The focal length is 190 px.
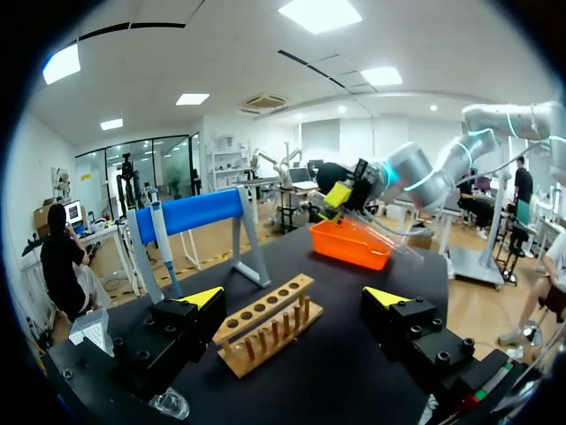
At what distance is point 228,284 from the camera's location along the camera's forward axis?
0.504 metres

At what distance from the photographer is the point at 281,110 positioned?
4.319 meters

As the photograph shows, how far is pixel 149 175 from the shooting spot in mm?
4164

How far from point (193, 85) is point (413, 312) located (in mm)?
3638

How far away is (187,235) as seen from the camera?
2982 millimetres

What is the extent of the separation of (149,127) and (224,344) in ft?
19.170

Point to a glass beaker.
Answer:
[172, 404]

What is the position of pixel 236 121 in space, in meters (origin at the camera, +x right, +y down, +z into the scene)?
(-1.570, -2.794, 4.567)

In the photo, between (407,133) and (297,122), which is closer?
(407,133)

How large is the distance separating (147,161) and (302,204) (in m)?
4.690

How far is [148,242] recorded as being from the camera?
295 mm

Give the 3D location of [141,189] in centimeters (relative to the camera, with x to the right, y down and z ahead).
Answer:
(-243.7, -51.4, 228.8)

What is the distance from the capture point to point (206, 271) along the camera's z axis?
566 millimetres

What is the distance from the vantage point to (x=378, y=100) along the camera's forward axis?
3183 mm

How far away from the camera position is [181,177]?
5.012 metres

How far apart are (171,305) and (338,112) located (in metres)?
5.593

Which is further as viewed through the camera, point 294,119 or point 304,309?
point 294,119

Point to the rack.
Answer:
(266,323)

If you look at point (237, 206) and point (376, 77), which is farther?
point (376, 77)
